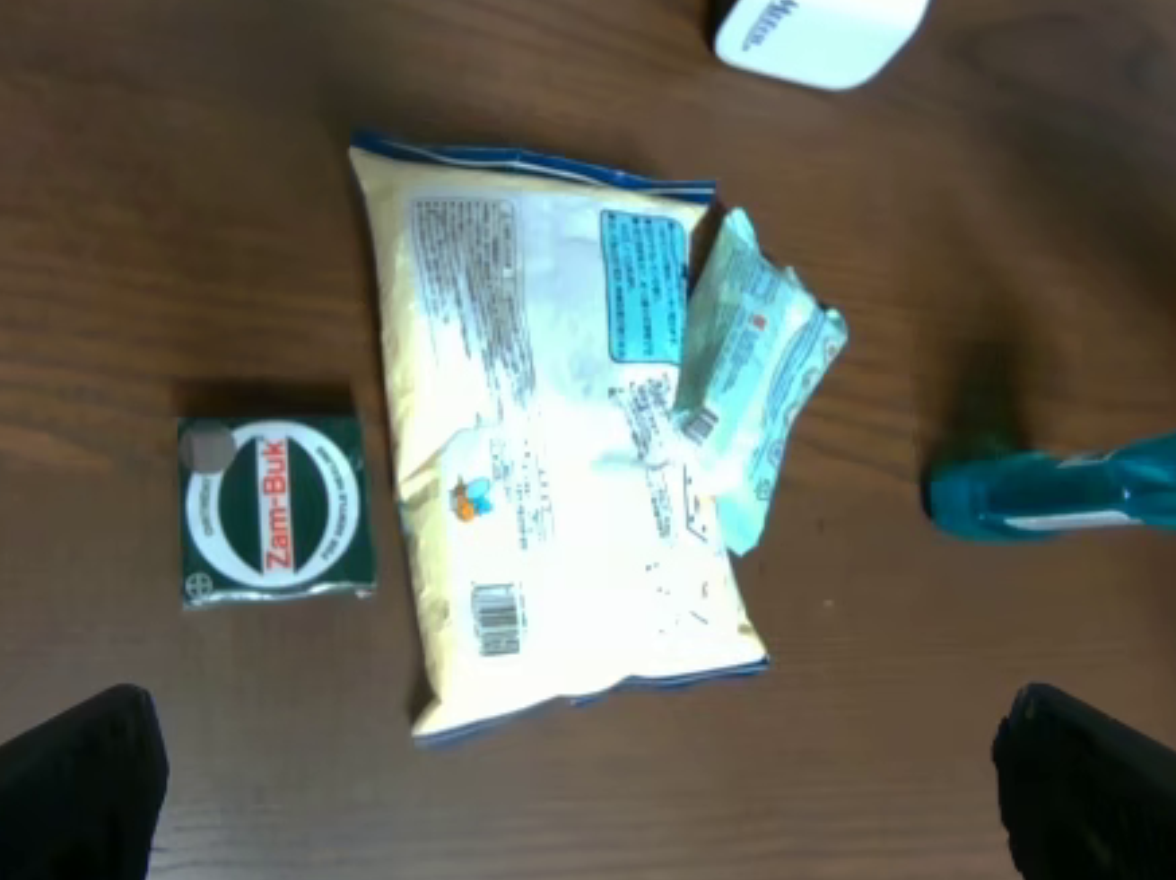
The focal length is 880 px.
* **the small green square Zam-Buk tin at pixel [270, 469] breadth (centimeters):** 5.9
